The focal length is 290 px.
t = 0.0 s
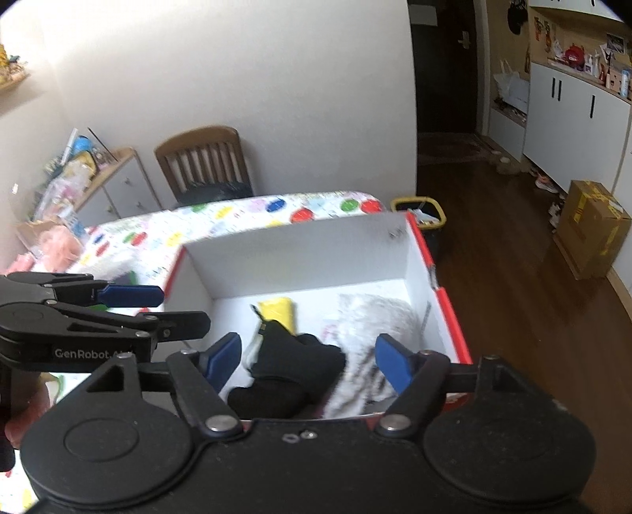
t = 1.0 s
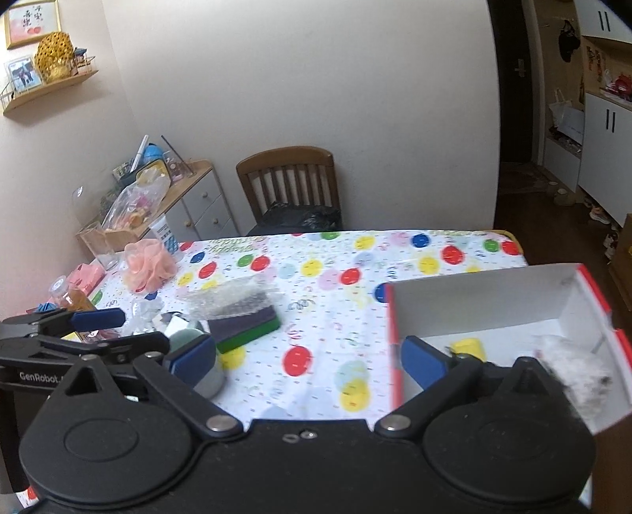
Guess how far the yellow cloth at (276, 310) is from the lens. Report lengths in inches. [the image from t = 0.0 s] 14.4 inches
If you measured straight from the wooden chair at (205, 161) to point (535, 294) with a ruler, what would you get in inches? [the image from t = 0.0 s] 66.6 inches
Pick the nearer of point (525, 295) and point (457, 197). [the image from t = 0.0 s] Point (525, 295)
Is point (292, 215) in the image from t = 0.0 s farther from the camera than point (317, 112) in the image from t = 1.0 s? No
